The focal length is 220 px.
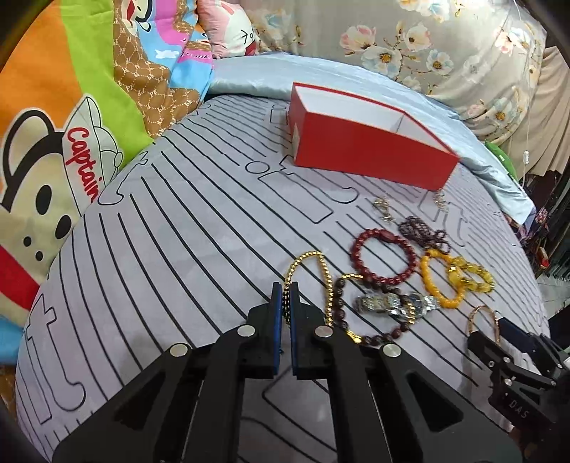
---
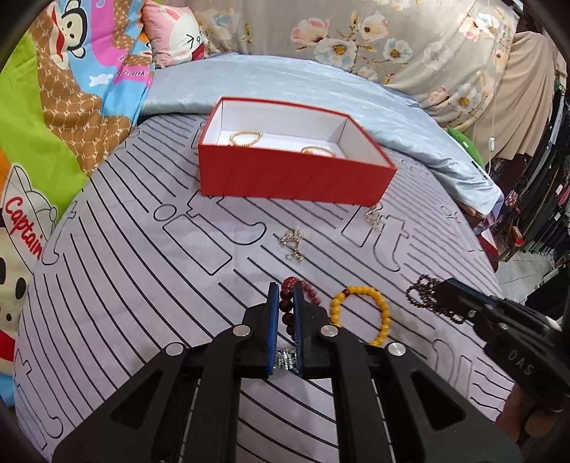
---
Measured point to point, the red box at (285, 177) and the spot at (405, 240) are 6.7 inches apart.
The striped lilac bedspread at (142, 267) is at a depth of 6.4 inches.
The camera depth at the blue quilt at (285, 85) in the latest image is 20.2 inches.
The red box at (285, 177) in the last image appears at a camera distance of 9.0 inches.
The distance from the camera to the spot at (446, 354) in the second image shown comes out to 6.2 inches.
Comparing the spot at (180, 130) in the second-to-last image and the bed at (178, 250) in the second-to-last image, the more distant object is the spot at (180, 130) in the second-to-last image.
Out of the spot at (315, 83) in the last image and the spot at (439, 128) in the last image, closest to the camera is the spot at (315, 83) in the last image.
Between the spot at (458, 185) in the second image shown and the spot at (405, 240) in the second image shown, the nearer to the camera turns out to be the spot at (405, 240) in the second image shown.
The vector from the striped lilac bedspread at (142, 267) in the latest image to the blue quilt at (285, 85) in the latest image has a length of 22.6 inches.
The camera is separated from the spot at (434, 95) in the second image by 33.8 inches.
